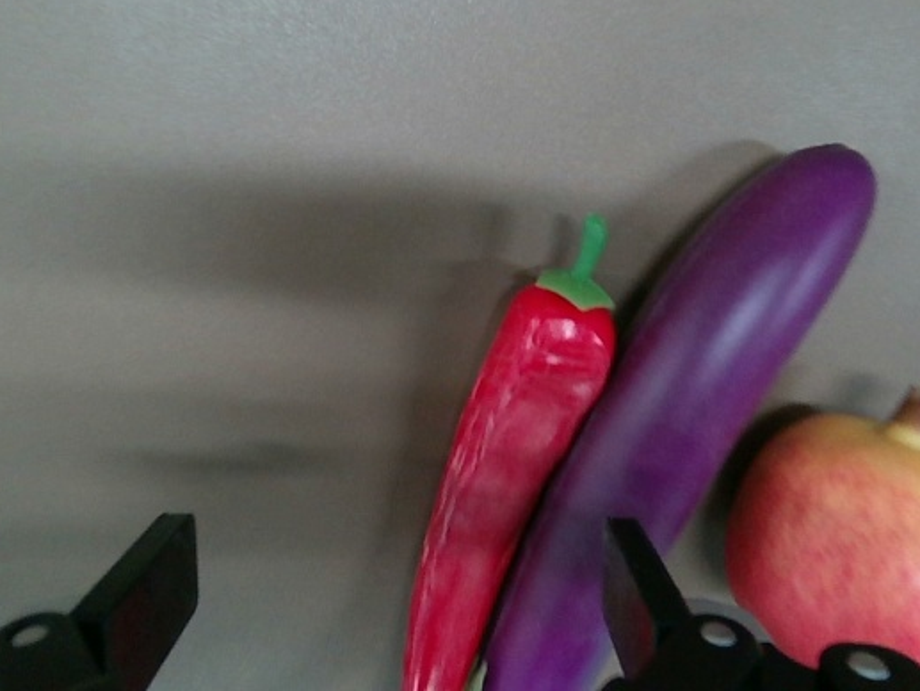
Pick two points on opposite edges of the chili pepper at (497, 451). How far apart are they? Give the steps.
True size: about 2.8 cm
Endpoints: (455, 433), (548, 474)
Size in pixels = sqrt((548 - 455)^2 + (474 - 433)^2) = 102 px
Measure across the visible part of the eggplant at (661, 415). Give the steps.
True size: about 3.7 cm
Endpoints: (608, 383), (727, 455)
Size in pixels = sqrt((727 - 608)^2 + (455 - 383)^2) = 139 px
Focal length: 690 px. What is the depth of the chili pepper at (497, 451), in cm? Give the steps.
Depth = focal length * true size / size in pixels = 690 * 2.8 / 102 = 18.9 cm
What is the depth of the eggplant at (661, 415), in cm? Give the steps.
Depth = focal length * true size / size in pixels = 690 * 3.7 / 139 = 18.4 cm
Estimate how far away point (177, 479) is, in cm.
19.3
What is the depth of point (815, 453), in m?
0.195
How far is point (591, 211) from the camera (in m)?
0.193
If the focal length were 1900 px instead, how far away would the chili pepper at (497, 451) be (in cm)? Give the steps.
Depth = focal length * true size / size in pixels = 1900 * 2.8 / 102 = 52.2 cm
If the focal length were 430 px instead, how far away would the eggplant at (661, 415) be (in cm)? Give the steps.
Depth = focal length * true size / size in pixels = 430 * 3.7 / 139 = 11.4 cm
